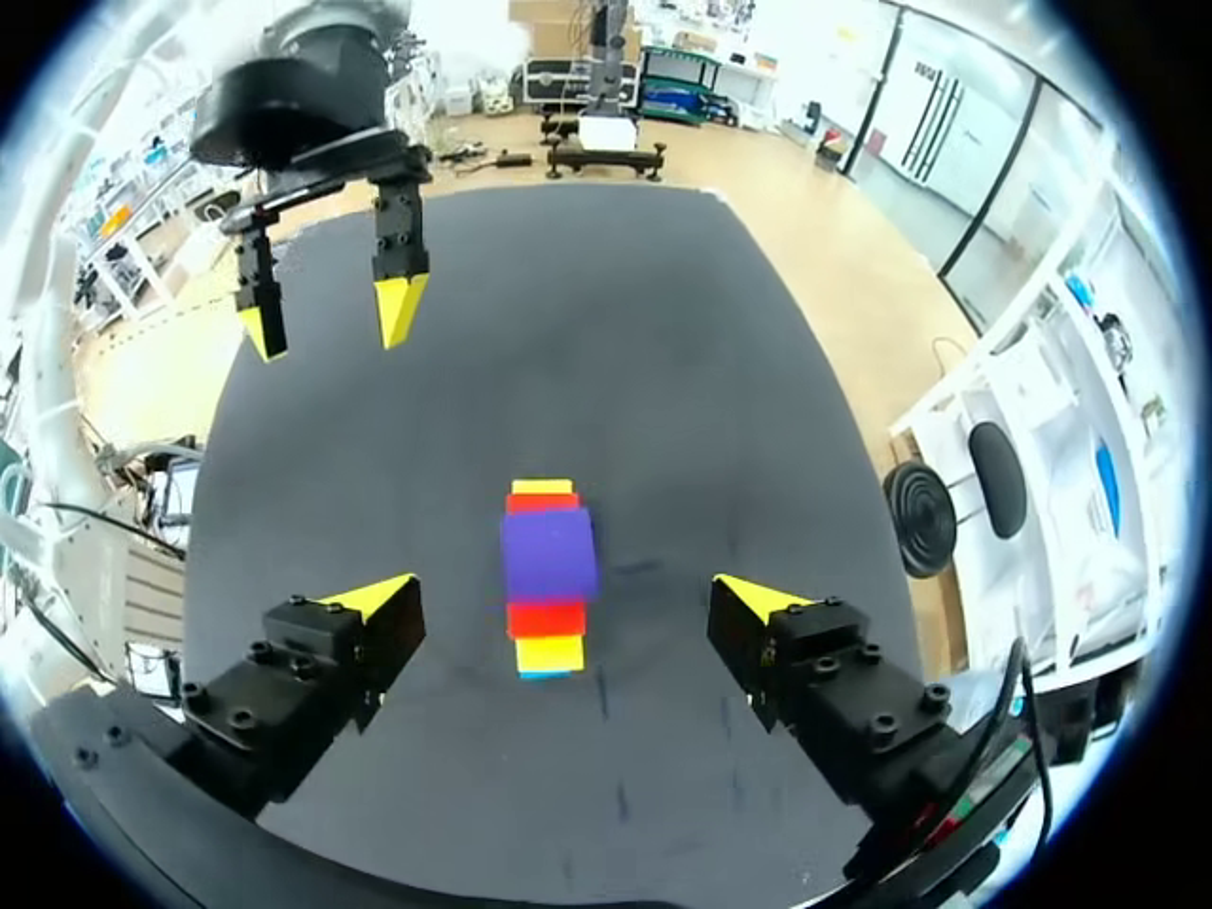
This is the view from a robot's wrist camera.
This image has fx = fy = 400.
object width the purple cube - 3.6 cm
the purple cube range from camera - 15.8 cm
